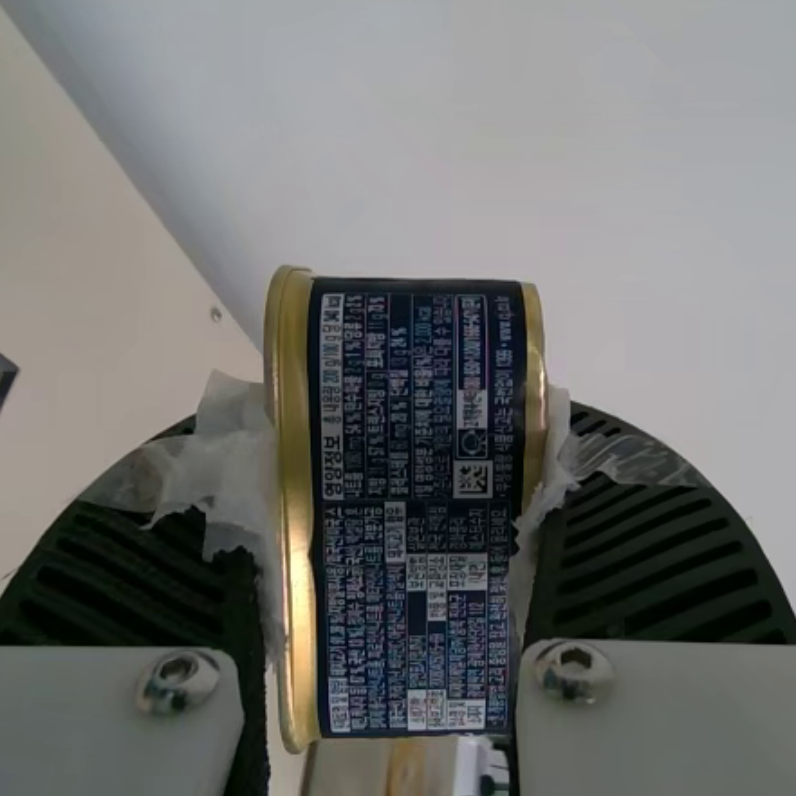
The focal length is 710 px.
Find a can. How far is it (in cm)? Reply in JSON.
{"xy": [408, 383], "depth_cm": 11.1}
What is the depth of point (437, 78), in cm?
54.9
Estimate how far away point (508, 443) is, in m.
0.113
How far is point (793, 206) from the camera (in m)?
0.611
